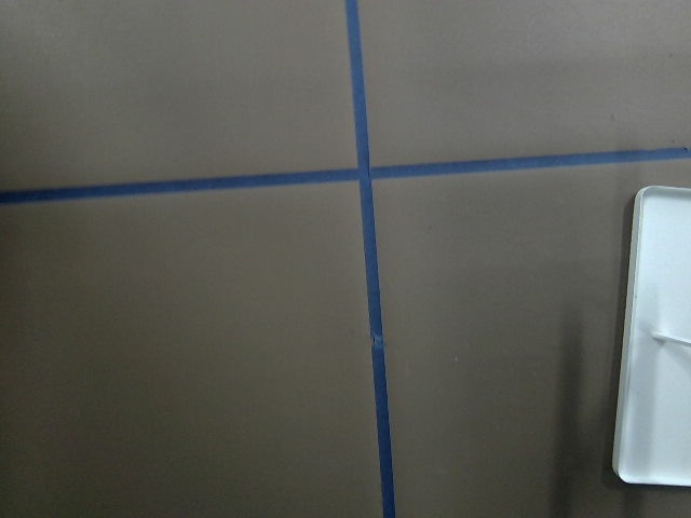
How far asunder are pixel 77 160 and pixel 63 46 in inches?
3.47

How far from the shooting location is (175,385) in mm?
391

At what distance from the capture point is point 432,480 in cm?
40.1

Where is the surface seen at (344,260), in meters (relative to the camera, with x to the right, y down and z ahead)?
(-0.001, -0.001, 0.397)

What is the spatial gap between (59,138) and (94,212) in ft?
0.20

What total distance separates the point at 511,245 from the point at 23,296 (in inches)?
15.07

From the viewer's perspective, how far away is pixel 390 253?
1.307ft

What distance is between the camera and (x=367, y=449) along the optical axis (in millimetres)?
399

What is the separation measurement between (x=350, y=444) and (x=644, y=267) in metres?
0.28

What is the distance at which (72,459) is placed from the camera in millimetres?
388

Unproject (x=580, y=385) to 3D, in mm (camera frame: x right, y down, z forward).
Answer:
(190, 100, 406)

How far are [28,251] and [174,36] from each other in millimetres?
201

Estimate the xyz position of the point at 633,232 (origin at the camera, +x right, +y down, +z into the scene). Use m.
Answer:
(0.232, -0.024, 0.406)

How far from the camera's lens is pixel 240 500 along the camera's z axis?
1.294ft

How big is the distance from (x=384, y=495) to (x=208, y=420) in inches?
5.98

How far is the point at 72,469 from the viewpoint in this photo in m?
0.39

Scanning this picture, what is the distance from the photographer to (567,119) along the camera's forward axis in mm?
404

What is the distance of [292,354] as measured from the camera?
0.40 meters
